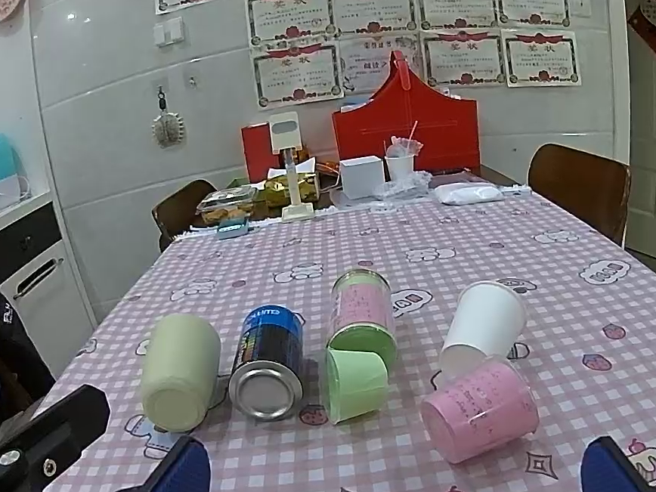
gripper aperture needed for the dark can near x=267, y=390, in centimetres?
Best guess: 5.9 centimetres.
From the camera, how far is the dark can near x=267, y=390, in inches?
15.0 inches from the camera.
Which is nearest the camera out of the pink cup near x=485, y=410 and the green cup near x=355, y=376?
the pink cup
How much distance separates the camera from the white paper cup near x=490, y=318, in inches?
Roughly 16.3 inches from the viewpoint.
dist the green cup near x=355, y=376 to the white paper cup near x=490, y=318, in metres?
Around 0.133 metres.
